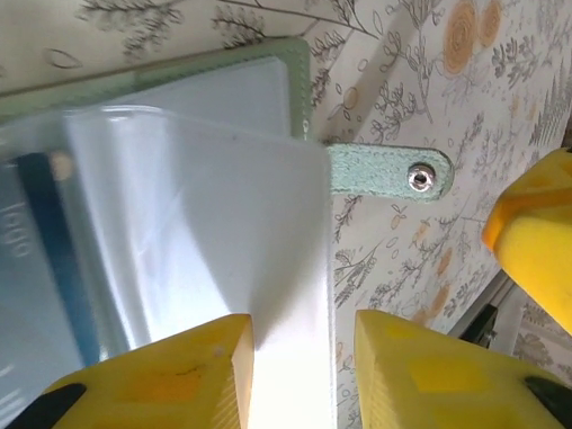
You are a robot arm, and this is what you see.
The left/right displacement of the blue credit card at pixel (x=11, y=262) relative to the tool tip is 5.8 cm left.
